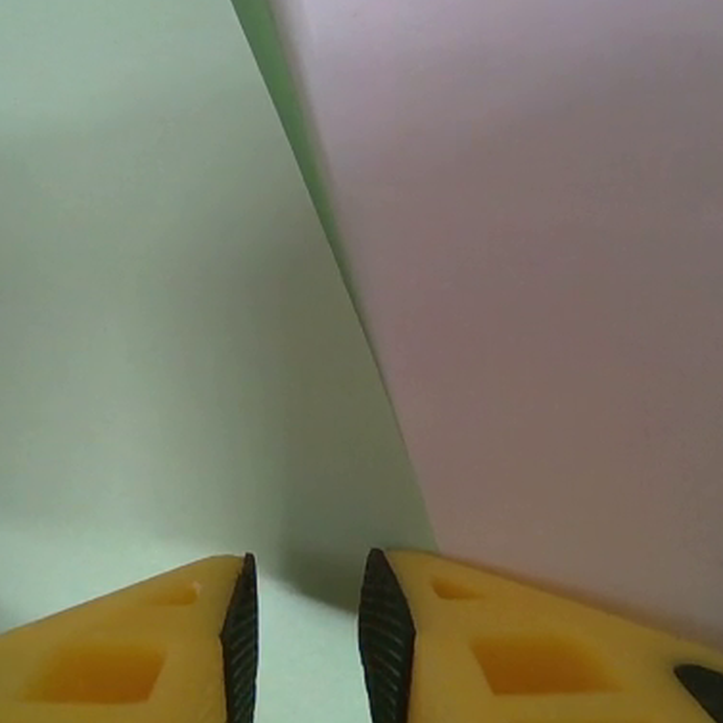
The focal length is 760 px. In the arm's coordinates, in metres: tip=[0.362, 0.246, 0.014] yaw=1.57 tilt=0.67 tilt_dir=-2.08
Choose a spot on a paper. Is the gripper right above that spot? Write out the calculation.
Paper: at (152, 392)
Going straight down, the gripper lands at: (334, 580)
Offset right in the picture ~ -0.029 m
Offset up in the picture ~ 0.021 m
Picture right, in the arm's axes = (cos(yaw), sin(yaw)) = (cos(1.57), sin(1.57)) = (0.001, 1.000)
Picture up, in the arm's axes = (-sin(yaw), cos(yaw)) = (-1.000, 0.001)
Move = offset right * picture right + offset up * picture up = -0.029 * (0.001, 1.000) + 0.021 * (-1.000, 0.001) = (-0.021, -0.029) m
Target = tip + move = (0.362, 0.246) + (-0.021, -0.029) = (0.341, 0.217) m
Distance to move = sqrt((-0.021)**2 + (-0.029)**2) = 0.036 m
Lined up (within 0.02 m)? 0.036 >= 0.02, so no
